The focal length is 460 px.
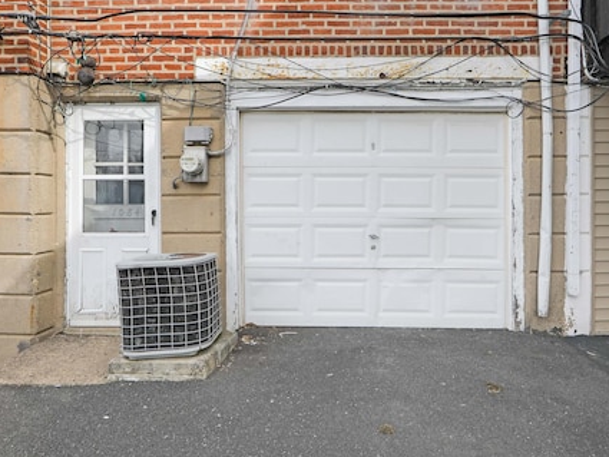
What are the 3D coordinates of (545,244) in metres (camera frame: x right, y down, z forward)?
(2.34, 0.15, 4.28)

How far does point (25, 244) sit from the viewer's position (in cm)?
442

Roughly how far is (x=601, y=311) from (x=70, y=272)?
5.29 m

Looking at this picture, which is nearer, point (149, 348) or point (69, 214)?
point (149, 348)

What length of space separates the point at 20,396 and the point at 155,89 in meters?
2.88

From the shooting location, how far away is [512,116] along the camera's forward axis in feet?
14.3

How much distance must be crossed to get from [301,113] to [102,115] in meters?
2.01

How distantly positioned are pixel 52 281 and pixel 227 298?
67.1 inches

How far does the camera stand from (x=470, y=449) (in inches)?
103

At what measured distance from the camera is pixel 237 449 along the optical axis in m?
2.72

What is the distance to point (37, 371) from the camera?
387cm

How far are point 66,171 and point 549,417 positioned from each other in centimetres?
477

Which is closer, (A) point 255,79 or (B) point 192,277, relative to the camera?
(B) point 192,277

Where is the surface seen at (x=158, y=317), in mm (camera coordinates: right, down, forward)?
(-1117, 682, 3646)

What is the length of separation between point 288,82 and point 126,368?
9.61 ft

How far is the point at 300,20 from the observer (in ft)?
14.8

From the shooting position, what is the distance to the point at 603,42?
4024 millimetres

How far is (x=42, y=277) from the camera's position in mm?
4531

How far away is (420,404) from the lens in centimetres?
310

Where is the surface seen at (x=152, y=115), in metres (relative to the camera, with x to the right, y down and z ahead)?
(-1.51, -1.14, 4.67)

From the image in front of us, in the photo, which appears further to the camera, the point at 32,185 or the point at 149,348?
the point at 32,185
